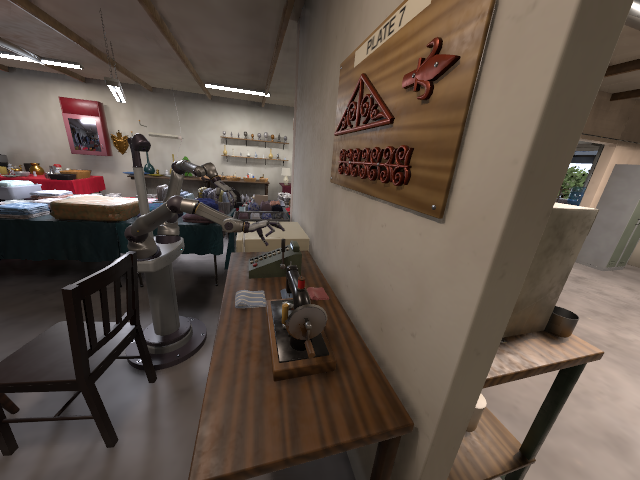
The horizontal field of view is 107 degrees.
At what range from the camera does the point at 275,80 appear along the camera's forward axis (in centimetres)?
419.4

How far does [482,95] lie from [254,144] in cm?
650.0

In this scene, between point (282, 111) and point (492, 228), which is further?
point (282, 111)

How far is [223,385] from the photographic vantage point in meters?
0.763

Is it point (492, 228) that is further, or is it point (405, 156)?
point (405, 156)

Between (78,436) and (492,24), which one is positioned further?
(78,436)

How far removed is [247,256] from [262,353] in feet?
3.141

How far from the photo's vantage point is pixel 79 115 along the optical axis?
497.2 cm

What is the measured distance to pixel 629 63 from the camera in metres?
2.578

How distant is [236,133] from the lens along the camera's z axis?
606.2 cm

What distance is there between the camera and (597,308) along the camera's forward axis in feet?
9.655

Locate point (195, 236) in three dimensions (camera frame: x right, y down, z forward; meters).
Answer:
(-1.305, -0.037, 2.490)

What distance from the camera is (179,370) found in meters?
1.666

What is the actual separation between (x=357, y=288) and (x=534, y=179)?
0.780 meters

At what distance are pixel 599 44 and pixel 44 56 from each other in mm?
6700

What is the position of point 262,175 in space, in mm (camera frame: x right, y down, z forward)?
(-1587, -1780, 6557)

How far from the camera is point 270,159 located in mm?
6293

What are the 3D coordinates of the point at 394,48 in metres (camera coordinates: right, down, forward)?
(0.242, -0.623, 0.773)

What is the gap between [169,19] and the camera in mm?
2493

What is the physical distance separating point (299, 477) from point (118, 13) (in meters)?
4.229

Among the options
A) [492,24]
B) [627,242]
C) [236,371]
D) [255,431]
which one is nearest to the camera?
[492,24]

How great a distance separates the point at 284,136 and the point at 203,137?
2.000 meters

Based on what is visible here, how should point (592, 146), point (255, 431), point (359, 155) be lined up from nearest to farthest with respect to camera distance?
point (255, 431)
point (359, 155)
point (592, 146)
